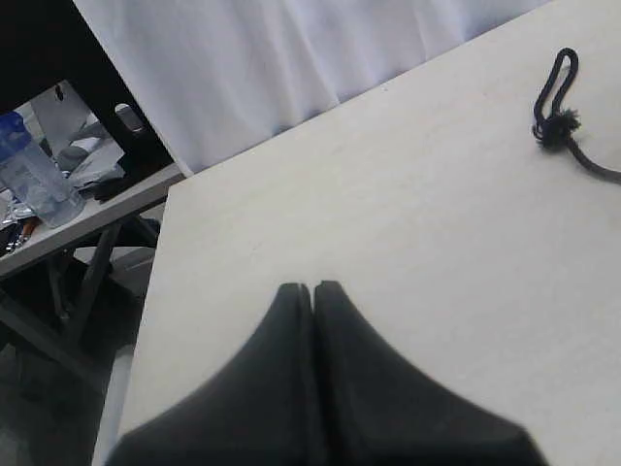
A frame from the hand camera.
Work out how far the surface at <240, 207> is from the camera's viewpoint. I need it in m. 0.577
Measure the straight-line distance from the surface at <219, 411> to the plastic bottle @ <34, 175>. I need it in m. 0.804
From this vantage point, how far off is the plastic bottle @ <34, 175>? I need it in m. 0.748
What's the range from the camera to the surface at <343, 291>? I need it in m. 0.394
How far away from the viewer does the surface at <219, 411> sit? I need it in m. 0.063
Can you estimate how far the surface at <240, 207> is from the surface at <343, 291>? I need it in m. 0.226
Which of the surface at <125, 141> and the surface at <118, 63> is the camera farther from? surface at <125, 141>
